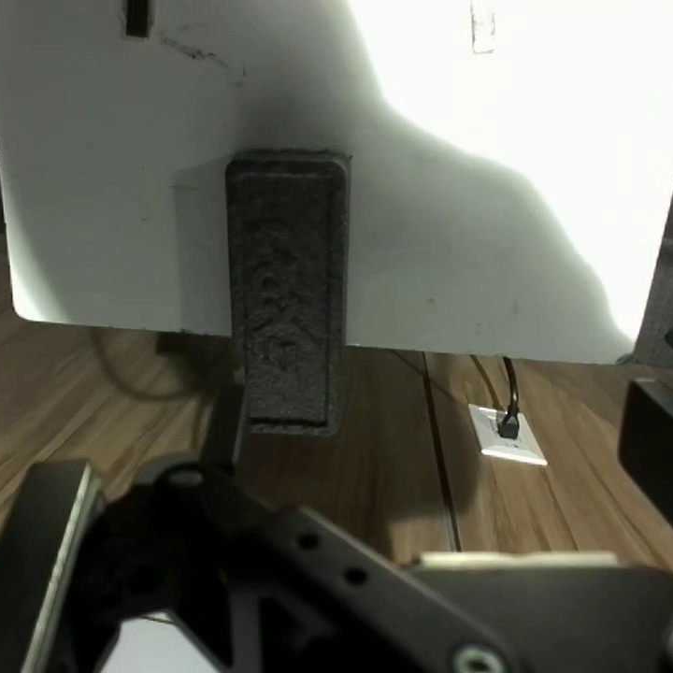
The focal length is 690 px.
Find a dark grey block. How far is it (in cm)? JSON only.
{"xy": [286, 185], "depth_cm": 27.8}
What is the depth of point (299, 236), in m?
0.28
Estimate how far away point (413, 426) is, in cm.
93.3
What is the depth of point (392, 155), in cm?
29.5
